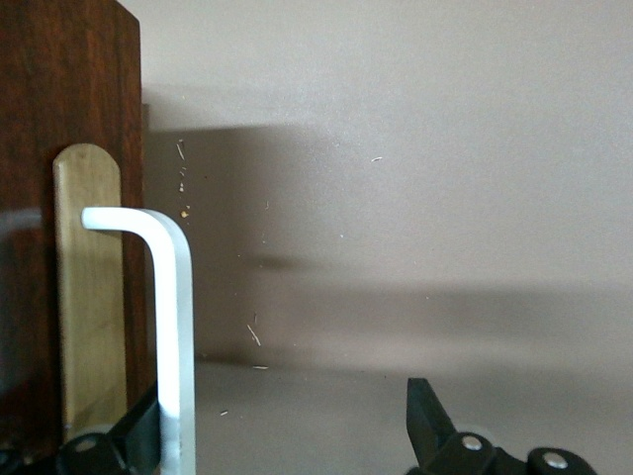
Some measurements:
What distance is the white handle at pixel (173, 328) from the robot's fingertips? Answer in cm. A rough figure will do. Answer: About 6 cm.
